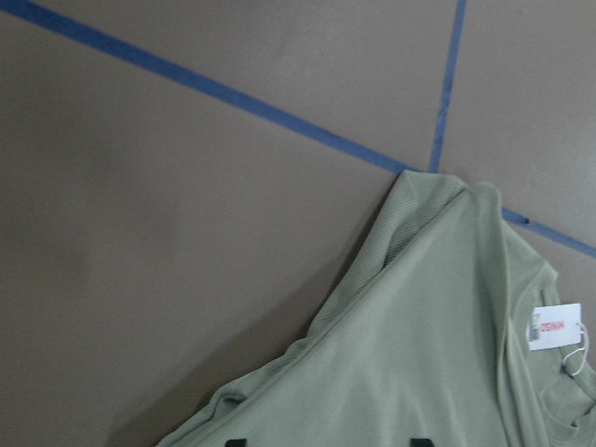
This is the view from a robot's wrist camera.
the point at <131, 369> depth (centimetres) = 22.5
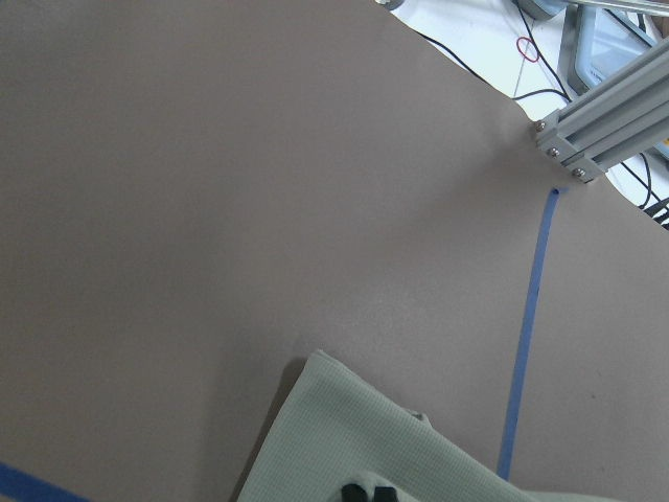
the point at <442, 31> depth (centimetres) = 60.5
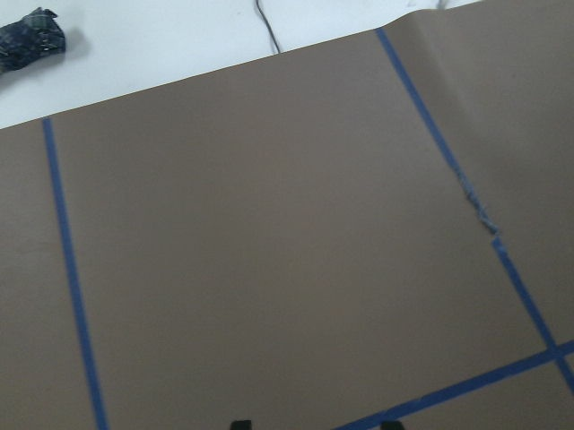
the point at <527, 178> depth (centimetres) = 42.8
